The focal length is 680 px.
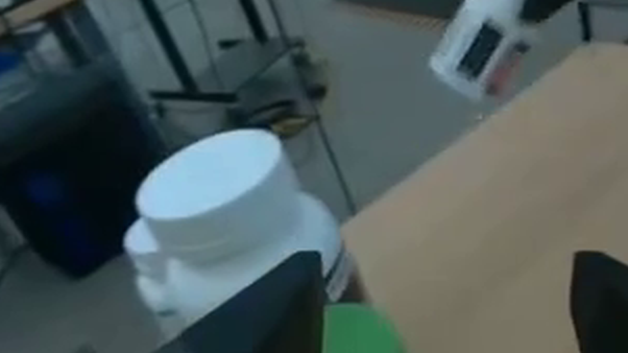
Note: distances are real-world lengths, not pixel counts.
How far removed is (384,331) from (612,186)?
21.5 cm

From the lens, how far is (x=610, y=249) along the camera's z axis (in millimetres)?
315

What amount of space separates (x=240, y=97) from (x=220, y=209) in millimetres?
3061

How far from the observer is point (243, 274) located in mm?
223

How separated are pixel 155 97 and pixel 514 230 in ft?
10.09

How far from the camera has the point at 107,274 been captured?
2432mm

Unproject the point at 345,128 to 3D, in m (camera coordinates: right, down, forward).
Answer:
(0.131, -0.192, 2.703)

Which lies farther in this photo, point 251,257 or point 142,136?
point 142,136

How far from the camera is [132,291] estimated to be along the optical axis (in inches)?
90.09

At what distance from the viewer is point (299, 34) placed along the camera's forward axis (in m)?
3.74

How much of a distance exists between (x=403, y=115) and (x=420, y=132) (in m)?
0.16

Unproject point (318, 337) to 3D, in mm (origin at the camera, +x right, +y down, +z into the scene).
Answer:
(1, 24, 101)

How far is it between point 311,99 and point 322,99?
4.6 centimetres

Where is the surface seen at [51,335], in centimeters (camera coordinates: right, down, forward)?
(-82.6, 50.3, 224.9)

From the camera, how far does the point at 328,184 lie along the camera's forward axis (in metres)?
2.40

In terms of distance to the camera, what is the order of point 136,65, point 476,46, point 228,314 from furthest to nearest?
1. point 136,65
2. point 476,46
3. point 228,314

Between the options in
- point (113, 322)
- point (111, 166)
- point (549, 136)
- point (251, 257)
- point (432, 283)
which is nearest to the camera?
point (251, 257)

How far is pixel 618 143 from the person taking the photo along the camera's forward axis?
0.38 meters

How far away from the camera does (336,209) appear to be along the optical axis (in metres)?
2.25

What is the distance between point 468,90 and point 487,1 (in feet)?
0.12

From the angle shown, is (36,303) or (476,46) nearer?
(476,46)

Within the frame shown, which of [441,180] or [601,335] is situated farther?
[441,180]

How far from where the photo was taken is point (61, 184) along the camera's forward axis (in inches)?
92.72
